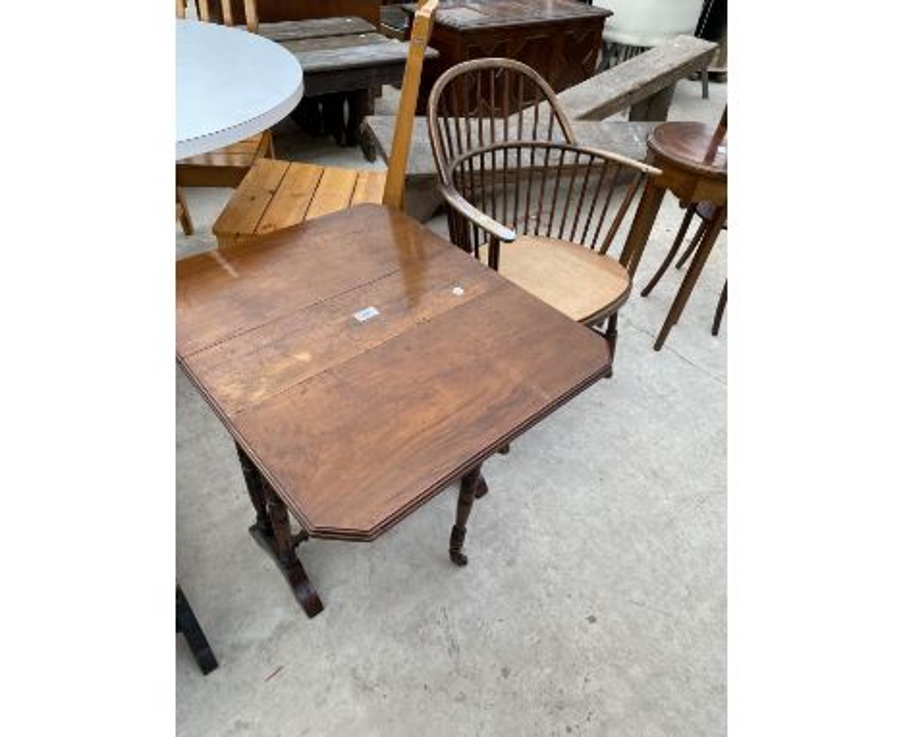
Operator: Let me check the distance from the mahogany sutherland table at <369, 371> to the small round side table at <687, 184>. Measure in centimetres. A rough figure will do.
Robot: 99 centimetres
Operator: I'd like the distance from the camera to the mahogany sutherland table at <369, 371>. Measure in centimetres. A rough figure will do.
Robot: 102 centimetres
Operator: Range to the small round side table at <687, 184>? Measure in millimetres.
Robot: 1617 millimetres
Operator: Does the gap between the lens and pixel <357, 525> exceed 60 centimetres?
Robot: yes
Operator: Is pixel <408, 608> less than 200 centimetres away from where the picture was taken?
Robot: yes
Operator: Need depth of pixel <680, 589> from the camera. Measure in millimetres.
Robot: 1393 millimetres
